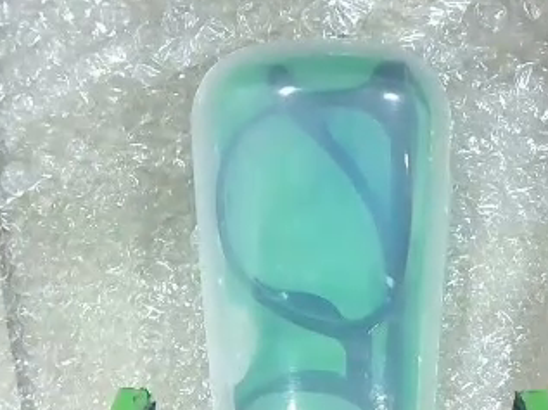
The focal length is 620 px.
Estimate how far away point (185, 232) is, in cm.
17.2
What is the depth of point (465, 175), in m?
0.174
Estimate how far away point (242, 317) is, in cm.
15.8
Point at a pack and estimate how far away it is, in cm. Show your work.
Position in the image: (315, 376)
Edges: (204, 322), (439, 322)
Size in the image = 439 - 204 = 235 px
Actual size ~ 6.4 cm
Distance = focal length * actual size / size in the image = 620 * 6.4 / 235 = 16.9 cm
